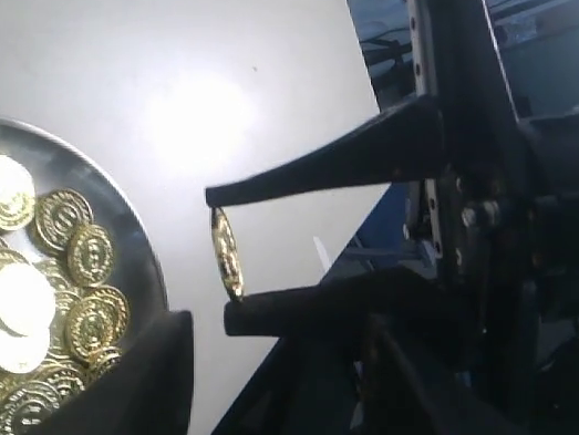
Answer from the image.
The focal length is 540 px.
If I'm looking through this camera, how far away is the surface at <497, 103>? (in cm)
~17.3 cm
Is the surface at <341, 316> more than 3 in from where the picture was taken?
yes
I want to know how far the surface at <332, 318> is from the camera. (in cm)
~18.7 cm
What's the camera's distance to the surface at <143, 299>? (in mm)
~332 mm
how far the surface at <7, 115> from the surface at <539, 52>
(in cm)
~228.3 cm
